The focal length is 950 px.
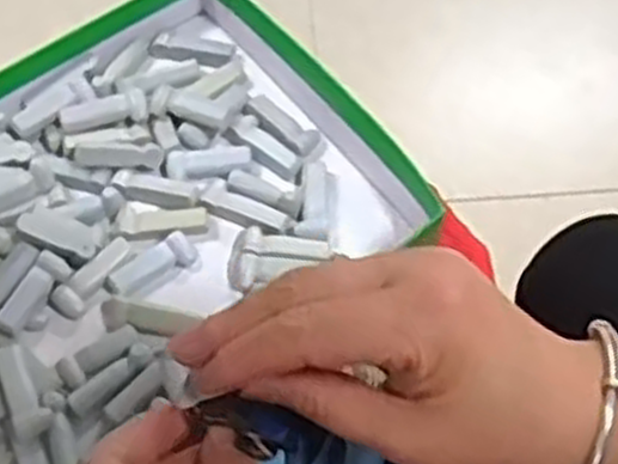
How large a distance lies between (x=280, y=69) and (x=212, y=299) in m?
0.159

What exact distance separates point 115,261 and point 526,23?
85.3cm

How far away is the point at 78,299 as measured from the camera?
0.505 meters

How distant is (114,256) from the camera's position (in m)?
0.512

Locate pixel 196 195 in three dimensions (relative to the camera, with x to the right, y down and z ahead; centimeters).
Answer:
(-6.4, -2.1, 53.4)

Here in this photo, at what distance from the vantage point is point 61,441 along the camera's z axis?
45.9 centimetres

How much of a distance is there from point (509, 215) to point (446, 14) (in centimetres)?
31.0

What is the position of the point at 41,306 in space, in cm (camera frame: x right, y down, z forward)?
(-14.4, 4.0, 50.2)

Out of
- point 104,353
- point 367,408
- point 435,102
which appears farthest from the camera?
point 435,102

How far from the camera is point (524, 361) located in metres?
0.310

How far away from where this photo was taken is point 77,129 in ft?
1.785

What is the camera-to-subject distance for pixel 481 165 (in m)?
1.115

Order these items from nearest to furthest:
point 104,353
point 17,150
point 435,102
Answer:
point 104,353
point 17,150
point 435,102

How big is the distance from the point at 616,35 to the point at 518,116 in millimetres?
192

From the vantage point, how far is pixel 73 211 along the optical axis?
52.1 cm

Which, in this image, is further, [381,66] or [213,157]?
[381,66]

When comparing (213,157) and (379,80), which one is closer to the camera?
(213,157)

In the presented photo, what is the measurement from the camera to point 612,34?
4.008ft

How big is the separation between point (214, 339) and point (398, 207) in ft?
0.796

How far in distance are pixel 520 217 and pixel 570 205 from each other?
6.2cm

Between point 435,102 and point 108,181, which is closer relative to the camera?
point 108,181

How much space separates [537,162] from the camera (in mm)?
1122

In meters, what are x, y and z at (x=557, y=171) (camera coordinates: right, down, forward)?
(0.285, -0.069, 1.121)
